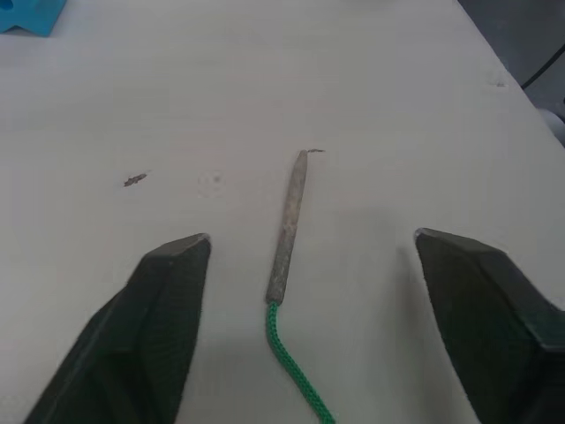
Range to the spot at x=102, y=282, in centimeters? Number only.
9.3

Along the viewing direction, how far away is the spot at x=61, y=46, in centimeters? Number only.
14.0

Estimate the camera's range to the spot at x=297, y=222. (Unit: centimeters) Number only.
10.7

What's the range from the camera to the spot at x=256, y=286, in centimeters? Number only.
9.6

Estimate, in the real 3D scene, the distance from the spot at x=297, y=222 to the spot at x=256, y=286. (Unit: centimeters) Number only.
2.4

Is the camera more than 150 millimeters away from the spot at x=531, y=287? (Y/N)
N.

